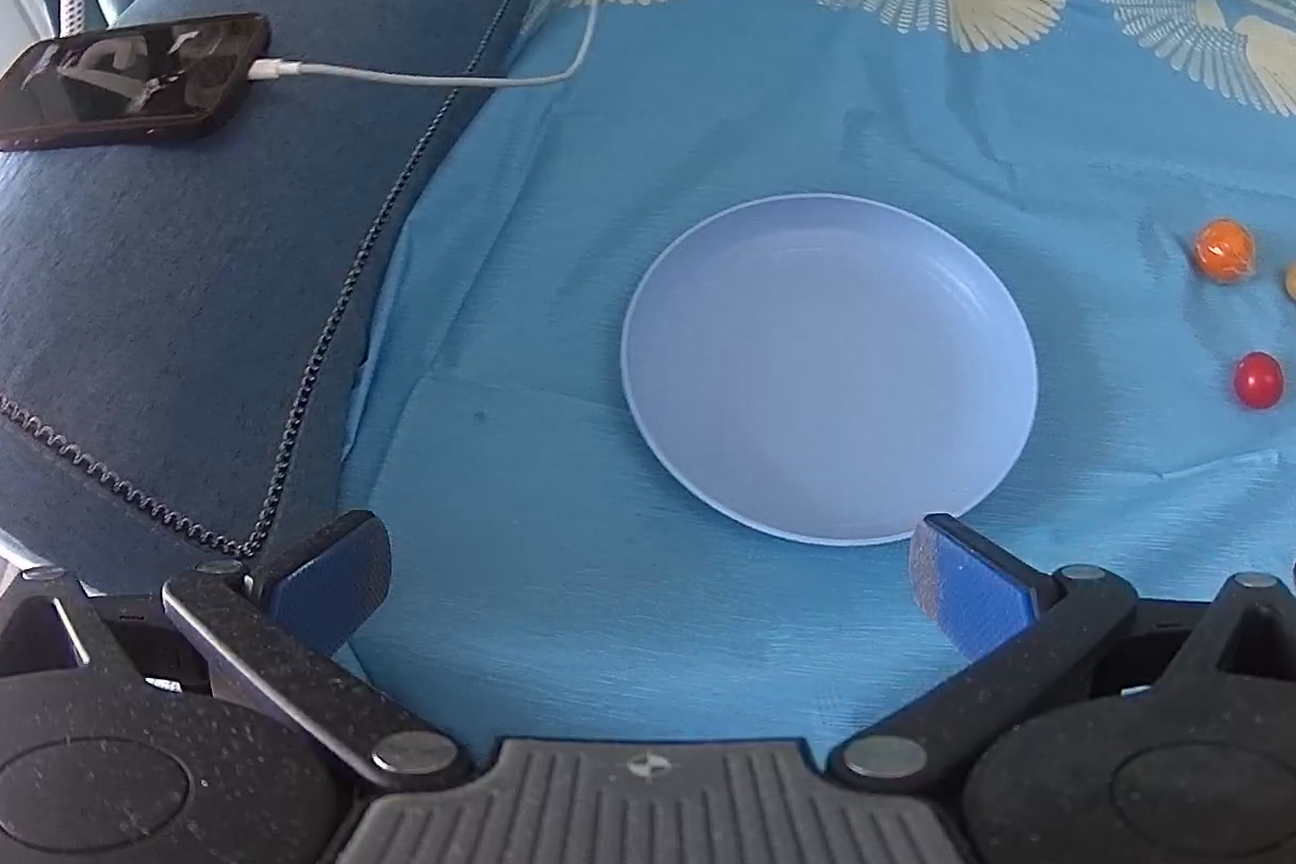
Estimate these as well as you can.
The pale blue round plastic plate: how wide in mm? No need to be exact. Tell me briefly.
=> 196mm or so.
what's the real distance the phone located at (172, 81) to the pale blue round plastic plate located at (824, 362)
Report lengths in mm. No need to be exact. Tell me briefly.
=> It comes to 328mm.
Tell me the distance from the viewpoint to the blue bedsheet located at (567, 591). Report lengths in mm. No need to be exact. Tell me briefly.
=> 322mm or so.
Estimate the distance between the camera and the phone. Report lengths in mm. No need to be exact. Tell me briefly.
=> The phone sits about 293mm away.
